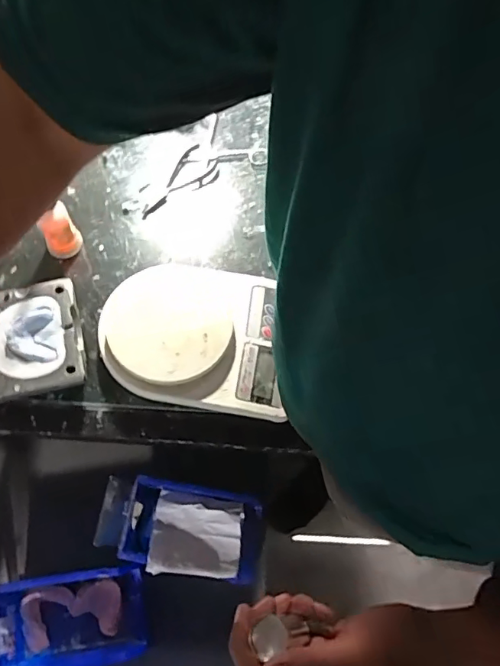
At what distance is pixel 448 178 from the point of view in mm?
300

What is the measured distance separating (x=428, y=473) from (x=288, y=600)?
13.8cm

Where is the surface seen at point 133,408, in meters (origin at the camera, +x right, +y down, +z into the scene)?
(-0.134, 0.087, 0.551)

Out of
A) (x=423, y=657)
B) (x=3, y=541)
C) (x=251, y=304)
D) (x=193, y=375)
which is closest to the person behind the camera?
(x=423, y=657)

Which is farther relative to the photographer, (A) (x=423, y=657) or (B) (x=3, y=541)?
(B) (x=3, y=541)

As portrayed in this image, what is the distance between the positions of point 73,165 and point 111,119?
59mm

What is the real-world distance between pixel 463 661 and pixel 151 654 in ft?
1.41

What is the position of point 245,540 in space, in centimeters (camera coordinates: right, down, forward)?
(-0.7, 25.9, 61.3)

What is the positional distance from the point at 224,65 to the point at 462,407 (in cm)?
23.8

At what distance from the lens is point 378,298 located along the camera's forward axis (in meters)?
0.32

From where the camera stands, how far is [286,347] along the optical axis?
1.201 ft

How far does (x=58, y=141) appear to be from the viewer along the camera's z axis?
0.856 ft

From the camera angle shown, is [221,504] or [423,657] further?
[221,504]

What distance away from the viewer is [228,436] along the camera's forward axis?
547mm

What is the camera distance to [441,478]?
313 millimetres

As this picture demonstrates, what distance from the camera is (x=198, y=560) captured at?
57.0 cm

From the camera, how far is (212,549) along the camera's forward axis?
586mm

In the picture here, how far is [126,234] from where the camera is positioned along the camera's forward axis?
62.8 centimetres

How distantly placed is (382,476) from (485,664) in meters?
0.13

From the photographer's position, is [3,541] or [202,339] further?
[3,541]

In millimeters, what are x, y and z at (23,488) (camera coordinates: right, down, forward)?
(-325, 223, 673)

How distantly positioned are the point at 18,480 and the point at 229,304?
1.335ft

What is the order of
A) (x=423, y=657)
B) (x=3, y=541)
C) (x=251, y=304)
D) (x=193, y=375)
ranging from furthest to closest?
(x=3, y=541), (x=251, y=304), (x=193, y=375), (x=423, y=657)
